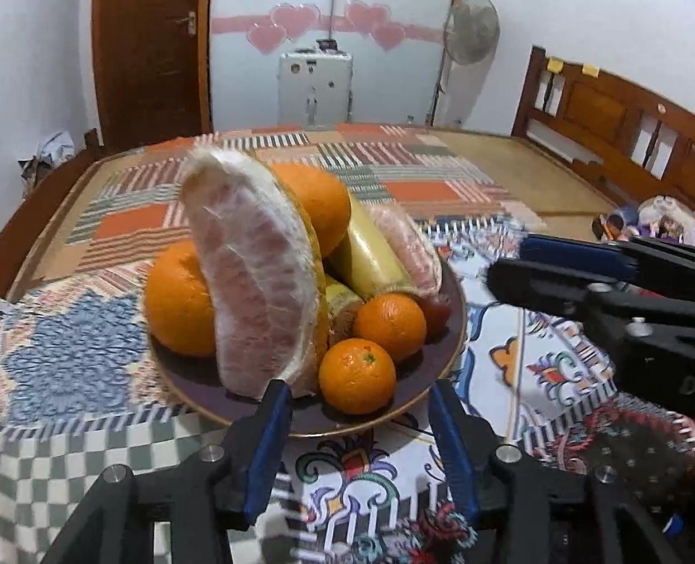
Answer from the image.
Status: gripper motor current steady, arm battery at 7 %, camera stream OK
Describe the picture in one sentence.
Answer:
A dark plate of citrus and other fruit sits on a patterned patchwork cover in a bedroom, with black gripper parts in the foreground.
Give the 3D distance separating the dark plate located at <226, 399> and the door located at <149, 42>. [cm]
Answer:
266.3 centimetres
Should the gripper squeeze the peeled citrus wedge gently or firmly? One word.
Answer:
Gently
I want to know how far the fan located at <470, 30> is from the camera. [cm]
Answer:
129.1 centimetres
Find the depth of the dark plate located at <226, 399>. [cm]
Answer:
14.5 centimetres
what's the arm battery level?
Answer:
7 %
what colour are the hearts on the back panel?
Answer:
Pink
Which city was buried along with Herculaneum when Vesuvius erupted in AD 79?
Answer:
Pompeii
